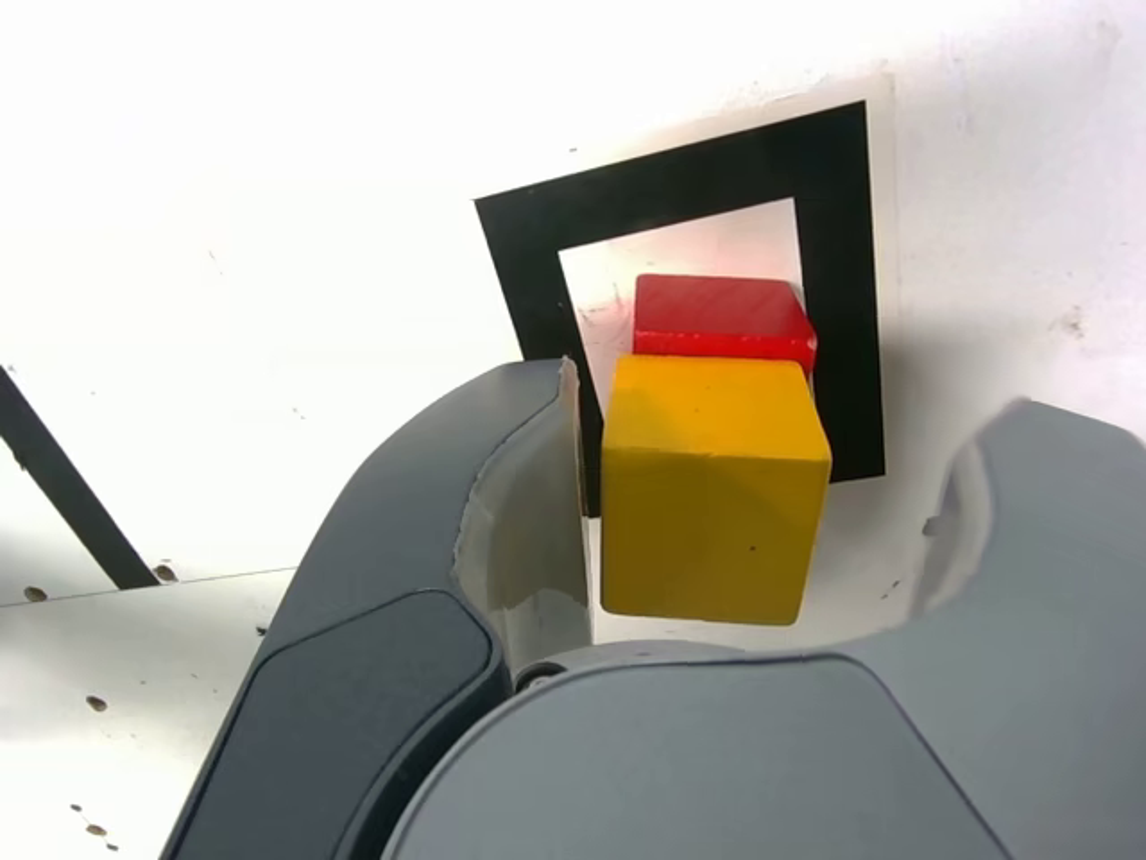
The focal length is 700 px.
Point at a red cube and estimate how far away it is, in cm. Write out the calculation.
Position in the image: (690, 314)
Endpoints: (637, 308), (811, 329)
Size in the image = sqrt((811 - 637)^2 + (329 - 308)^2) = 175 px
Real size: about 4.0 cm
Distance = focal length * real size / size in the image = 700 * 4.0 / 175 = 16.0 cm
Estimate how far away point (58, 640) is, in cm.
29.6
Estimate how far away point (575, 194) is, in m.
0.179
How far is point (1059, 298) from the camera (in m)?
0.178
